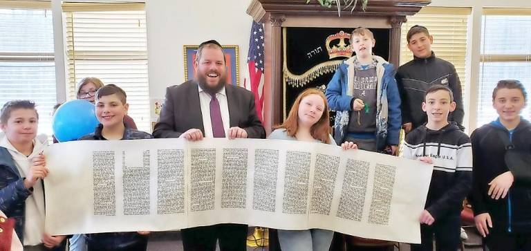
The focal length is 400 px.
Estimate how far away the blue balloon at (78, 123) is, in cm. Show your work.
Opposite edges: (51, 122), (99, 122)
Real size ~ 28.1 cm
Size in pixels = 99 - 51 = 48 px
Depth = focal length * real size / size in pixels = 400 * 28.1 / 48 = 234.2 cm
